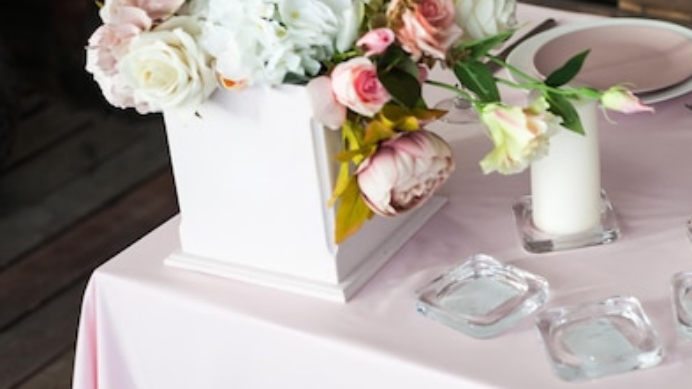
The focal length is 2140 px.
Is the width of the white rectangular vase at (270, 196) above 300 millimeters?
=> No.
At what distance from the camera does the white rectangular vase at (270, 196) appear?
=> 194.3 centimeters.
